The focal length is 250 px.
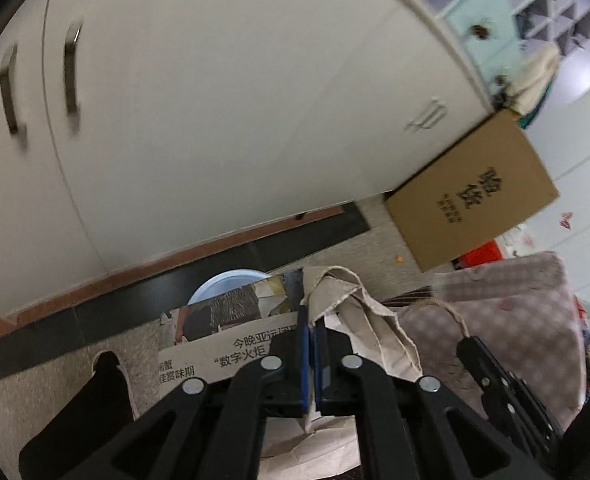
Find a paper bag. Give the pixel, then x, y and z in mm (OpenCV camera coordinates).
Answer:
[228, 346], at (-35, 54, 117)

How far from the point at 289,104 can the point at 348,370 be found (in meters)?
0.36

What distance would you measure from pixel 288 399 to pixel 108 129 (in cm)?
30.1

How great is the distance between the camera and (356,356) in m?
0.08

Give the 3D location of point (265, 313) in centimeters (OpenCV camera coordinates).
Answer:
(-1.5, 3.8, 12.5)

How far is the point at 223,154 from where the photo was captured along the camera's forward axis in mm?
372

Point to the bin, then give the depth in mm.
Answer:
(224, 281), 455 mm

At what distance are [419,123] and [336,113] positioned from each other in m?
0.34

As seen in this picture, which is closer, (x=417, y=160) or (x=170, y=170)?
(x=170, y=170)

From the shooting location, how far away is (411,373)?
113 millimetres

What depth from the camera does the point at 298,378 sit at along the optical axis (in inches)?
2.80

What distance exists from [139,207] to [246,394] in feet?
1.34

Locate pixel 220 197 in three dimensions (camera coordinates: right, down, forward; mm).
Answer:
(-152, -88, 491)

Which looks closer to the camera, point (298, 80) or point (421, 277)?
point (298, 80)

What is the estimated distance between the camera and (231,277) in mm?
454

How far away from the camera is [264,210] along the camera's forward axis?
2.211ft

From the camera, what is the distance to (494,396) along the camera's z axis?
0.09m

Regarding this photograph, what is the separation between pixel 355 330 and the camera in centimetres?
12.3

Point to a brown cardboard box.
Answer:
(472, 197)

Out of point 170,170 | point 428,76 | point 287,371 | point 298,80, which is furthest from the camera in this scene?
point 428,76
